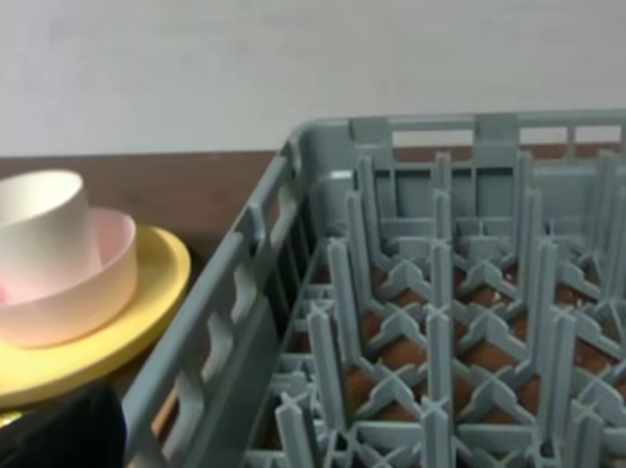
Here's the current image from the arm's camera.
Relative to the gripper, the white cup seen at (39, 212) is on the left.
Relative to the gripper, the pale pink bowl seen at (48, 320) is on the left.
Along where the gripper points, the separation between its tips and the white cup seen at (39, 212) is 27.0 cm.
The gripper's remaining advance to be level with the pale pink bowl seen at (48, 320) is 22.1 cm.
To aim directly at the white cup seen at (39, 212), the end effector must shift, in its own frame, down.
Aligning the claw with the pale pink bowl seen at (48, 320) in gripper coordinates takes 21.5 cm left and 13.2 cm down.
